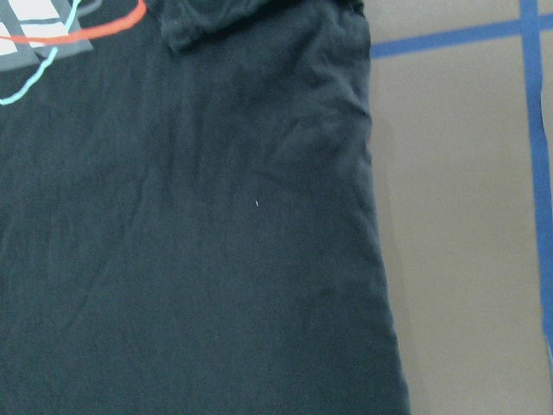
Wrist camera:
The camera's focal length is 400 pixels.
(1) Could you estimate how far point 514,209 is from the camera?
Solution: about 25.0 cm
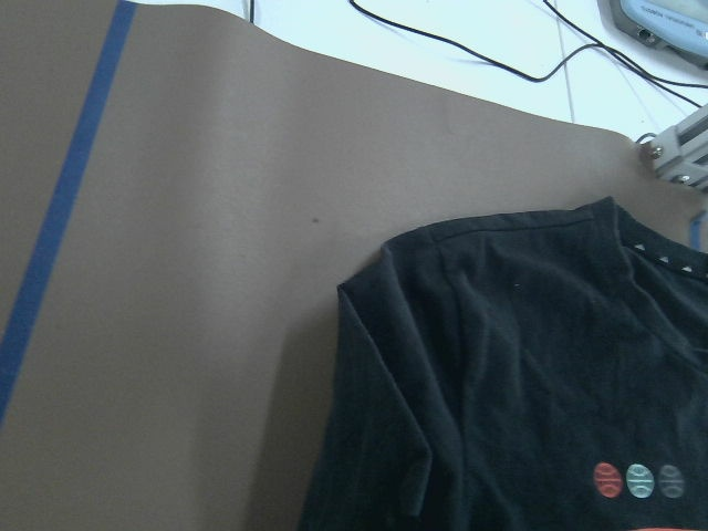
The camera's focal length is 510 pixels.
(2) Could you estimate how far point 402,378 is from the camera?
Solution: about 25.0 cm
